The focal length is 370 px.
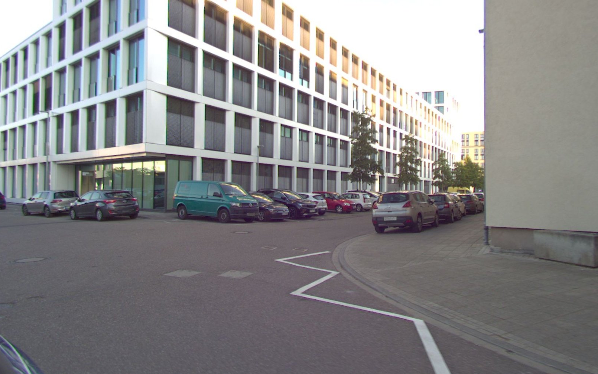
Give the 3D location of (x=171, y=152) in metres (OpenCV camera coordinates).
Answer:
(-7.53, -2.01, 22.08)

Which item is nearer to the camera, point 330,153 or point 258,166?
point 258,166

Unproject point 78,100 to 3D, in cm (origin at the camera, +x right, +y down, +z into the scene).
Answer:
(-1616, -620, 2773)

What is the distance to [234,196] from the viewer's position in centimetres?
1729

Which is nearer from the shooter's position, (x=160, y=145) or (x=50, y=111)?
(x=160, y=145)

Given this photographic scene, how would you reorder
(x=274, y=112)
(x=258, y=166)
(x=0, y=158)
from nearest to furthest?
(x=258, y=166) → (x=274, y=112) → (x=0, y=158)

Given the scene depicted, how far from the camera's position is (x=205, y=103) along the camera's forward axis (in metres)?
24.2

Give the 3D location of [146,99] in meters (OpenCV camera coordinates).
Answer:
(-8.44, -4.73, 20.82)

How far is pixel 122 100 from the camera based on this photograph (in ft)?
74.3

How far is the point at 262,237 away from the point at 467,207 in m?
17.8

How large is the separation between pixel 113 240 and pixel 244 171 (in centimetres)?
1692

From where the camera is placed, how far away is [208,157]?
80.1 feet

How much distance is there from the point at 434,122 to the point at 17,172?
65983 millimetres

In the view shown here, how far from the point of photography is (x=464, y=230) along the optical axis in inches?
526

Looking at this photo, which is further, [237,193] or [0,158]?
[0,158]

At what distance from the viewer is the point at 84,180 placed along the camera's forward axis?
1026 inches

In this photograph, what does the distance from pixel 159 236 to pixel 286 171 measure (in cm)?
2065

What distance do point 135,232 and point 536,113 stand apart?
1238 centimetres

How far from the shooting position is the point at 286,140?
32067 mm

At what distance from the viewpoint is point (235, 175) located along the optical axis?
88.2 feet

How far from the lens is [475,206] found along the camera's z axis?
24.4 meters

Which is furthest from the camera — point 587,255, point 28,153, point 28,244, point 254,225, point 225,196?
point 28,153

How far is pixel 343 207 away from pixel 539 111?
1823cm
